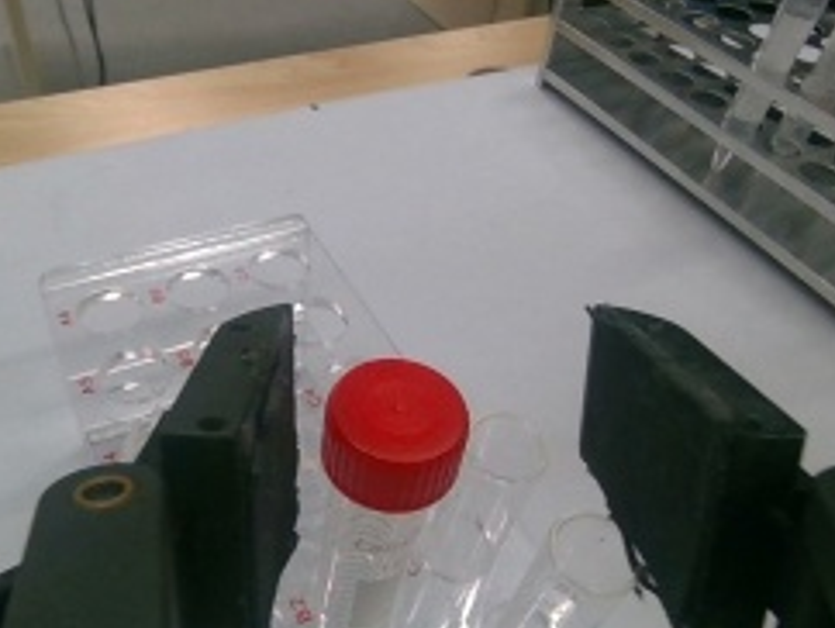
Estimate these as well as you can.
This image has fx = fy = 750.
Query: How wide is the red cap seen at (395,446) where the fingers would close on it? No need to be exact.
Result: 2cm
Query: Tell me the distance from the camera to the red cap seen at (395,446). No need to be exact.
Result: 10cm
